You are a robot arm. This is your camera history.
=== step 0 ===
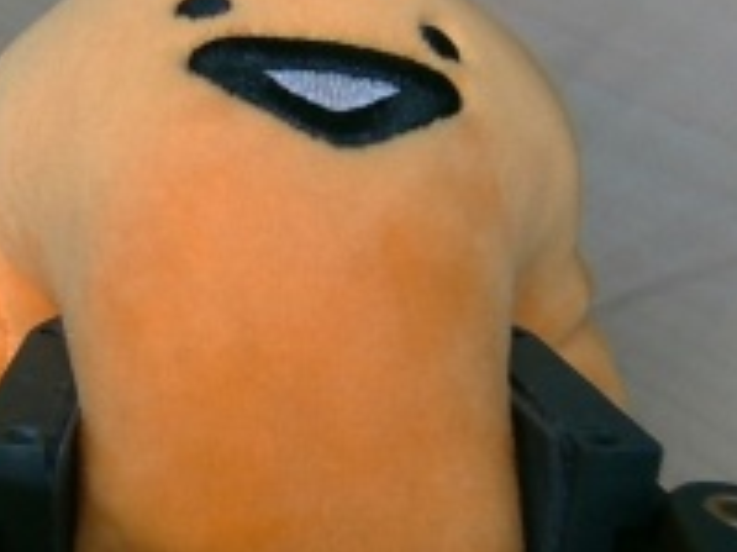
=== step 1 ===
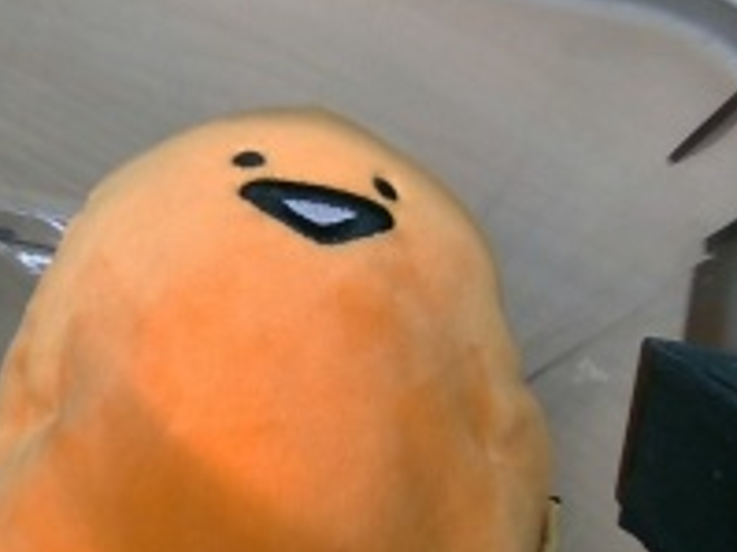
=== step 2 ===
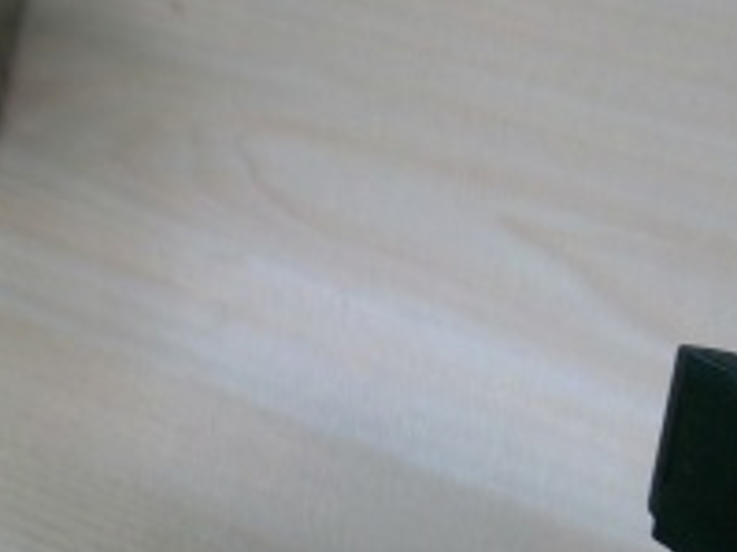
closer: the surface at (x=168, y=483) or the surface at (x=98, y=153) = surface at (x=168, y=483)
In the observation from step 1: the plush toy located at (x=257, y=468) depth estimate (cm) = 11.9
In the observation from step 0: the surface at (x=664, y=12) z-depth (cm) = 21.2
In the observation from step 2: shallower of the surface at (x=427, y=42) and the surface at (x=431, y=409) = surface at (x=431, y=409)
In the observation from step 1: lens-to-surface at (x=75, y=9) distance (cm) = 28.3
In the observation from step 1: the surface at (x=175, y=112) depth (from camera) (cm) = 27.2
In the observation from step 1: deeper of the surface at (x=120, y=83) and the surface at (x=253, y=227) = surface at (x=120, y=83)
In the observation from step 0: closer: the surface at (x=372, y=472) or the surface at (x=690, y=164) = surface at (x=372, y=472)
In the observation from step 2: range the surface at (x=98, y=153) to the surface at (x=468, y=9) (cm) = 12.1
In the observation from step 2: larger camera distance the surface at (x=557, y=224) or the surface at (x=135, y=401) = surface at (x=557, y=224)
